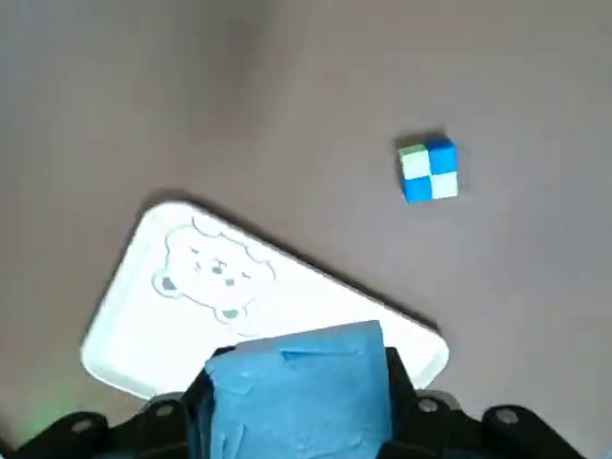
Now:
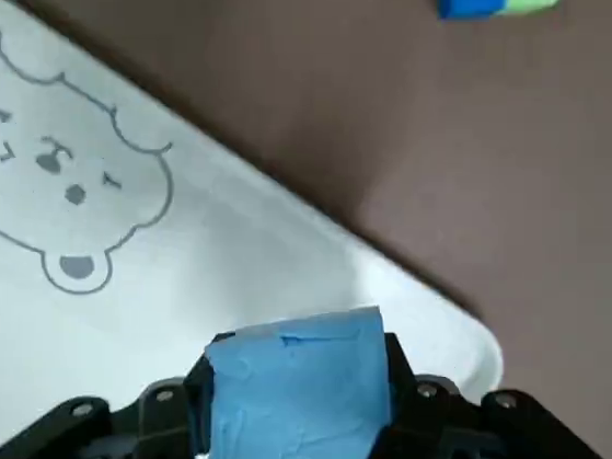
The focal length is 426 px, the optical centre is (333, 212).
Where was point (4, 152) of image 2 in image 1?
[196, 266]
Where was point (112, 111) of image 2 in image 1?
[245, 246]
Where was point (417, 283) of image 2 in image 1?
[398, 314]
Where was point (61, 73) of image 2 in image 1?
[221, 232]
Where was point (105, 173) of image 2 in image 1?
[243, 272]
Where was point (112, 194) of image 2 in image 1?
[246, 281]
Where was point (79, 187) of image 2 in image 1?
[231, 279]
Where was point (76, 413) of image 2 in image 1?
on the gripper
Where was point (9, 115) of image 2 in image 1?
[198, 251]
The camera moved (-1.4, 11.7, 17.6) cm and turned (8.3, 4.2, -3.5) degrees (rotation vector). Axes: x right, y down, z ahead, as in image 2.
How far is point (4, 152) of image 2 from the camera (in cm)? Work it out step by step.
In image 1: (196, 266)
Lens distortion: small
Corrected for the turn = (196, 266) rotated by (-8.3, -4.2, 3.5) degrees = (151, 323)
Disparity in y = 323 − 152 = 171 px
Pixels from centre = 323 − 212 = 111 px
Depth = (focal length × move down − pixels from centre × move ahead) / disparity = (426 × 11.7 − 111 × 17.6) / 171 = (4984.2 − 1953.6) / 171 = 3030.6 / 171 = 17.7 cm
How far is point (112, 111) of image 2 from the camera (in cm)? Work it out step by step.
In image 1: (245, 246)
Lens distortion: small
Corrected for the turn = (245, 246) rotated by (-8.3, -4.2, 3.5) degrees = (206, 304)
Disparity in y = 304 − 111 = 193 px
Pixels from centre = 304 − 212 = 92 px
Depth = (focal length × move down − pixels from centre × move ahead) / disparity = (426 × 11.7 − 92 × 17.6) / 193 = (4984.2 − 1619.2) / 193 = 3365 / 193 = 17.4 cm
